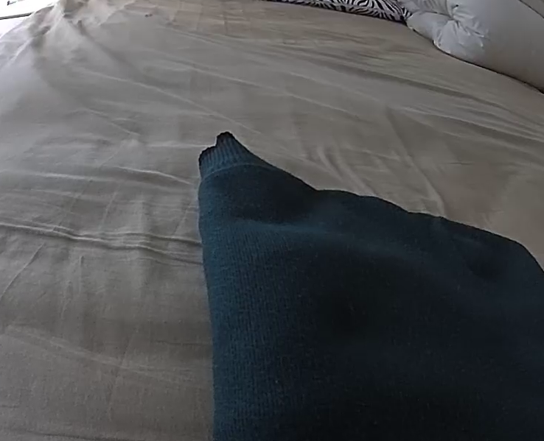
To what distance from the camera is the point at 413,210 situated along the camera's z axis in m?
0.387

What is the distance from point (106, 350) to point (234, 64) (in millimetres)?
542

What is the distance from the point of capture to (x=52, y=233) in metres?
0.257

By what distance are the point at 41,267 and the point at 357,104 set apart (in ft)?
1.561

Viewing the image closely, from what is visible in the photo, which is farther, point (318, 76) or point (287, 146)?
point (318, 76)

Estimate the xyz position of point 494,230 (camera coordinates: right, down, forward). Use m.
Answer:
(0.217, -0.002, 0.401)

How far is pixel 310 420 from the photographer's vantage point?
16.2 centimetres

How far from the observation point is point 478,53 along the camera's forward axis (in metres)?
1.131

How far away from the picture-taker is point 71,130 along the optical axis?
383 millimetres

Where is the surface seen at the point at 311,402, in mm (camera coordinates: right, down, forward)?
(18, 70, 168)

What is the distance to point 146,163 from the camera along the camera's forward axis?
0.349 m

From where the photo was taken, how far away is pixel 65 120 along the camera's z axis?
15.81 inches

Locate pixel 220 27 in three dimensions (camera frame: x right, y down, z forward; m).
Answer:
(-0.090, -0.431, 0.933)

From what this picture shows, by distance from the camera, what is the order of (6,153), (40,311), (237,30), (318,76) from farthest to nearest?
1. (237,30)
2. (318,76)
3. (6,153)
4. (40,311)

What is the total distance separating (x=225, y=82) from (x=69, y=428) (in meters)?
0.489

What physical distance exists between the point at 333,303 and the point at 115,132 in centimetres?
27.8

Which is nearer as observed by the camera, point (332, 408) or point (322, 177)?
point (332, 408)

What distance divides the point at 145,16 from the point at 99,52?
37.1cm

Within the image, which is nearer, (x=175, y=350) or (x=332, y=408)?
(x=332, y=408)

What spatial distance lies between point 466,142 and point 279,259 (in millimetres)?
477

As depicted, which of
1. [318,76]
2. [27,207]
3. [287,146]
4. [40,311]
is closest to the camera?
[40,311]

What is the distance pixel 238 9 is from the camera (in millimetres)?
1201

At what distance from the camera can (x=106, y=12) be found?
37.52 inches
